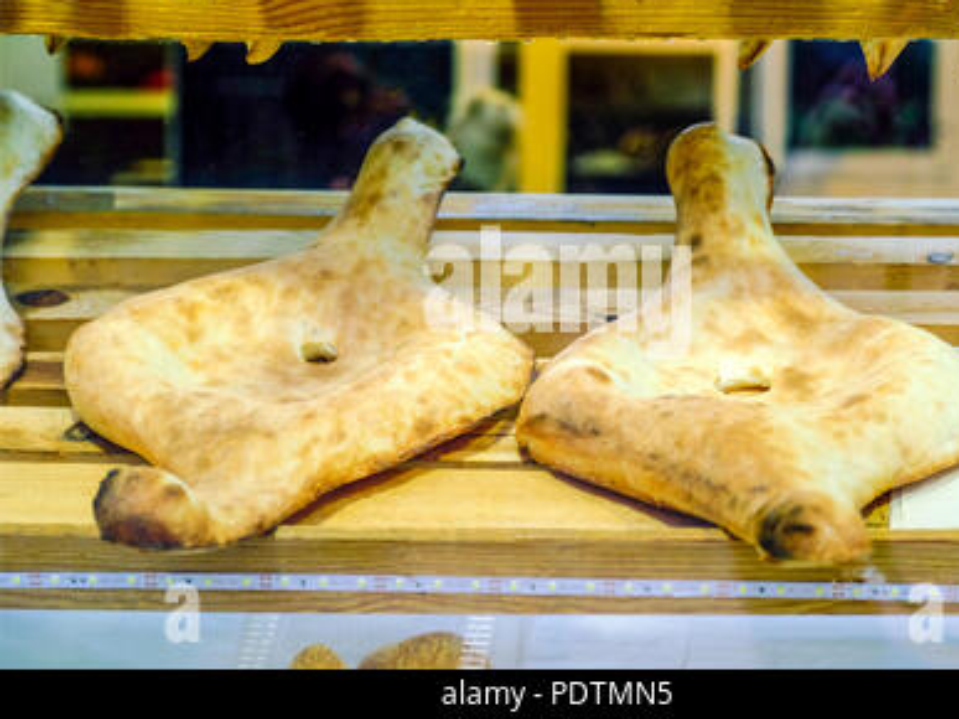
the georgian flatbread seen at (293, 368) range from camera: 39.4 in
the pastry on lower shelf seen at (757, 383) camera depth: 38.4 in
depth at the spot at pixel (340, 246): 42.3 in
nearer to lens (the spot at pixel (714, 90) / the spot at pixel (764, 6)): The spot at pixel (764, 6)
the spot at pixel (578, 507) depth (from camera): 35.3 in
